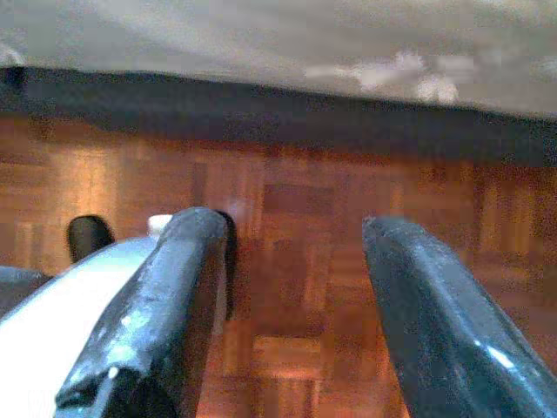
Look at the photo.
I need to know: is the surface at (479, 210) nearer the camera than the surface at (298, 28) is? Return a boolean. False
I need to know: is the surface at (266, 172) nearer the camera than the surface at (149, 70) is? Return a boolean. False
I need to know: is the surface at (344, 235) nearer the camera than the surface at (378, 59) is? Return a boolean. False
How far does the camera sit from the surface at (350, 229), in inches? It's 27.4 in away.
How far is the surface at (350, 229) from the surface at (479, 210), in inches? Close to 11.0 in.
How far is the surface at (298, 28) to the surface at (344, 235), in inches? Around 19.3 in, point to point.
